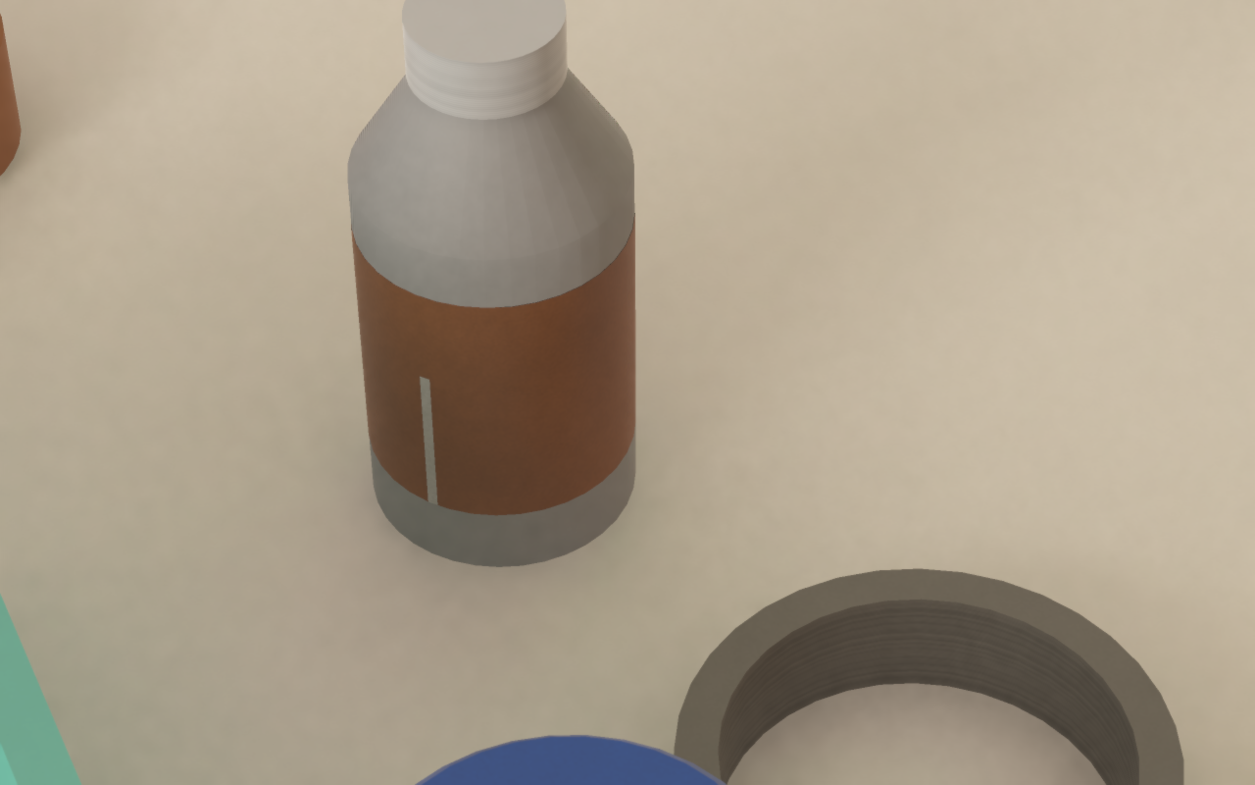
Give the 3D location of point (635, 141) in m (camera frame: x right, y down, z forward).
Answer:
(0.002, -0.058, 0.744)

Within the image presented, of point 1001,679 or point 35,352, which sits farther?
point 35,352

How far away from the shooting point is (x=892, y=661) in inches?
24.38

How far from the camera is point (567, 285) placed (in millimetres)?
600

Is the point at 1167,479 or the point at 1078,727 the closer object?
the point at 1078,727

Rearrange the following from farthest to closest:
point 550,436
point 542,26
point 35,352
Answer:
point 35,352, point 550,436, point 542,26

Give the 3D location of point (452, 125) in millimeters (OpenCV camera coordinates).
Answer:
(-32, -49, 586)

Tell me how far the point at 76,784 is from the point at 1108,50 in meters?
0.395

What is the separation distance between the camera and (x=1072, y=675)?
0.602 m

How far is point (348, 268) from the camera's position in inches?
28.06

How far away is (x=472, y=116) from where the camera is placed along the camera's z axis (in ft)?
1.912

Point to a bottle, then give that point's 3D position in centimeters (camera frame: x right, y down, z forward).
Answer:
(495,288), at (-2.4, -1.9, 59.5)

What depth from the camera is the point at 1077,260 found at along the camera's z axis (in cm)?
71.4

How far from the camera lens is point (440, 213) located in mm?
590

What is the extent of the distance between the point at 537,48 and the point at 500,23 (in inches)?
0.40

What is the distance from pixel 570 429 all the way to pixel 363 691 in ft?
0.212

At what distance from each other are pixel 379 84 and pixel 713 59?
3.14 inches

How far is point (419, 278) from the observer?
1.960 feet
